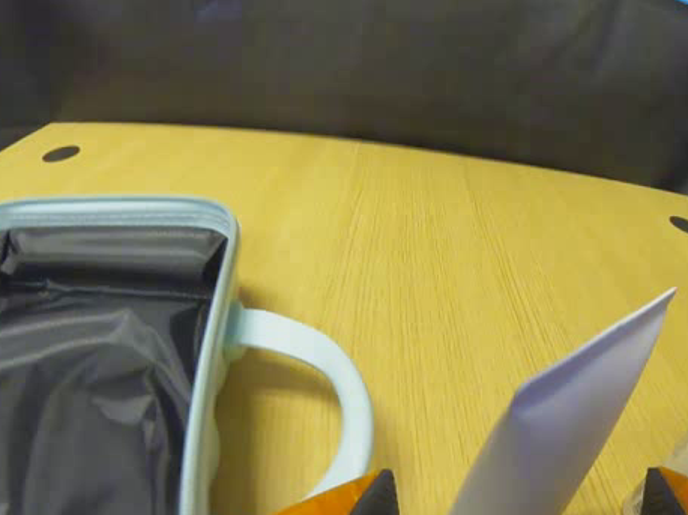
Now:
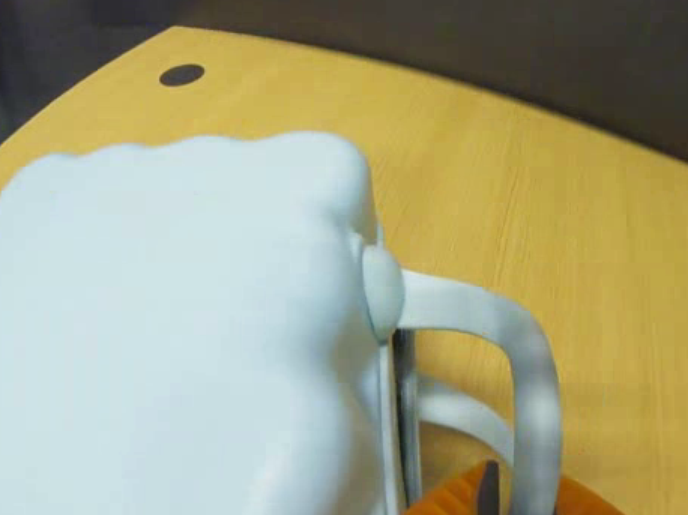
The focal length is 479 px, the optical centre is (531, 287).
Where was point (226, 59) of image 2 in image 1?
[98, 139]
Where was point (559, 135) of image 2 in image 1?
[401, 161]
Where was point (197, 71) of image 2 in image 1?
[74, 149]
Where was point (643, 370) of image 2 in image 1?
[521, 313]
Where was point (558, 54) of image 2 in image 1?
[383, 87]
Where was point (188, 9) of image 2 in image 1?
[64, 107]
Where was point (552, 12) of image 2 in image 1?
[369, 49]
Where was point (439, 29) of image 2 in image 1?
[277, 85]
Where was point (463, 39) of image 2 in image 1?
[299, 91]
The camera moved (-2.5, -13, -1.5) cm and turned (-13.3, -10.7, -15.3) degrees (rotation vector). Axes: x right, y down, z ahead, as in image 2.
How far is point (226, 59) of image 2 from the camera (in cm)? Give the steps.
Match in image 1: (98, 139)
Lens distortion: too large to triangulate
Depth by eye ≈ 43.7 cm
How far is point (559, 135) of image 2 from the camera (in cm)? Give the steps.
Match in image 1: (401, 161)
Lens distortion: too large to triangulate
Depth by eye ≈ 55.0 cm
